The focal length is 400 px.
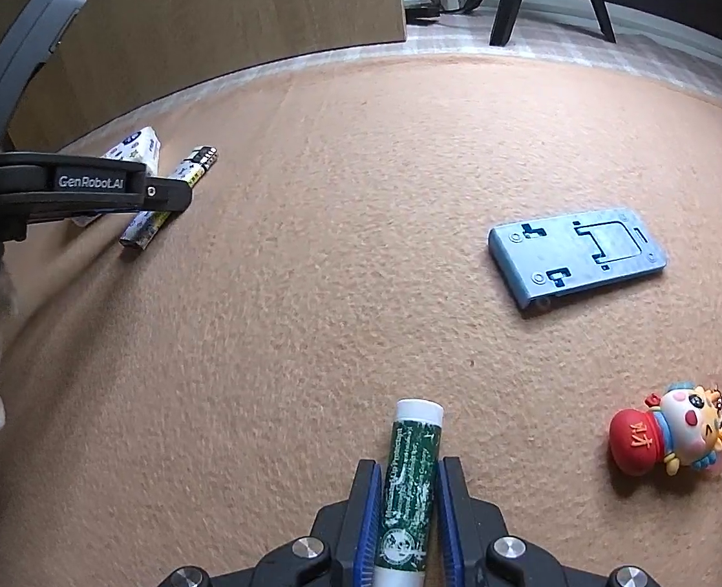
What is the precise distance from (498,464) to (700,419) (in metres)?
0.07

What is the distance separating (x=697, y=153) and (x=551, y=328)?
0.629 ft

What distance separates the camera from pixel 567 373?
0.13m

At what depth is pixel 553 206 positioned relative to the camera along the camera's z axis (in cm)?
17.1

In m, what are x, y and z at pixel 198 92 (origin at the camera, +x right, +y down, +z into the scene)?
(-0.166, -0.208, 0.344)

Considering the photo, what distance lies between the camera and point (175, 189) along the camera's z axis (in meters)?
0.21

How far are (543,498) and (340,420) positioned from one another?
0.07 metres

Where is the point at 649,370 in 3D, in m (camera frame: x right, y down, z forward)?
(0.108, 0.025, 0.120)

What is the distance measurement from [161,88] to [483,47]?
328 millimetres

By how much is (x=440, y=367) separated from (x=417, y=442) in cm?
3.6

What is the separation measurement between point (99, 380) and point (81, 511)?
0.07 meters

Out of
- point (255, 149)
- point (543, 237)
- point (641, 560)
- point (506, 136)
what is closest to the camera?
point (641, 560)

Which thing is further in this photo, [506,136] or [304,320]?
[506,136]

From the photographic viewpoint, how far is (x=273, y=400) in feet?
0.47

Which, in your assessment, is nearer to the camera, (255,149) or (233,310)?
(233,310)

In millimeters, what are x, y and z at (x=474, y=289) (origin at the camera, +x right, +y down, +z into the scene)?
(44, -2, 153)

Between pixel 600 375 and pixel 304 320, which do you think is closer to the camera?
pixel 600 375

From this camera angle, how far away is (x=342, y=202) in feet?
0.64

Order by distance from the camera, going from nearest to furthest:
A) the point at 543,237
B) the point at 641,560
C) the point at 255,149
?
1. the point at 641,560
2. the point at 543,237
3. the point at 255,149

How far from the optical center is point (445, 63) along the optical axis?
26.9 cm

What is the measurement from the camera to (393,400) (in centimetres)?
13.5

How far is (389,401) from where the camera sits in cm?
13.5

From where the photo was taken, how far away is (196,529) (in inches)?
4.79
